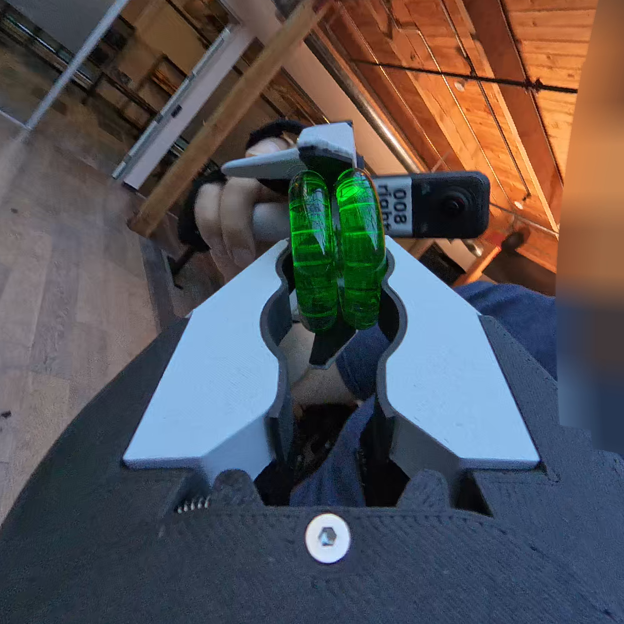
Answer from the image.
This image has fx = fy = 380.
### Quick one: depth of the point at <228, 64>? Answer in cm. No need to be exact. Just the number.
429

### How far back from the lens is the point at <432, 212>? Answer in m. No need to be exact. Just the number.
0.24

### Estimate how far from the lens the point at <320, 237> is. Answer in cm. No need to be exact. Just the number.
11

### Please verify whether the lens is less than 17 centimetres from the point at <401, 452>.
Yes

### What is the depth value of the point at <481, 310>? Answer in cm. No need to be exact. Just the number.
37

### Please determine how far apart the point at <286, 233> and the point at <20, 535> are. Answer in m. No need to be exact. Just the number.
0.18

